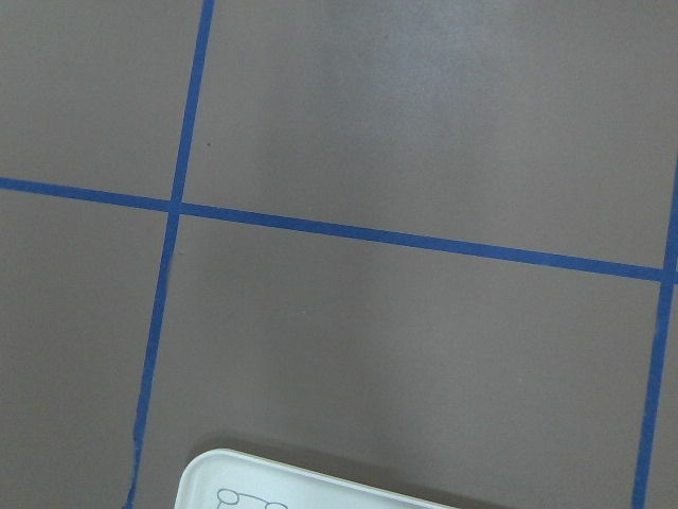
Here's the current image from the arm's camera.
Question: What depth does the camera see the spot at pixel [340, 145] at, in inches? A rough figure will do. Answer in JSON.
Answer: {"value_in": 16}

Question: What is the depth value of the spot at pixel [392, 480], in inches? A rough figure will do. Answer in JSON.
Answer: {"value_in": 16}

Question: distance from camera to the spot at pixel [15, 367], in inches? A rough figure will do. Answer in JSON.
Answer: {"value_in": 17}

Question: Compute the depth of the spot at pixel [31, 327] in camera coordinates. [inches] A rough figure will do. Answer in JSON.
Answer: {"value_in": 17}

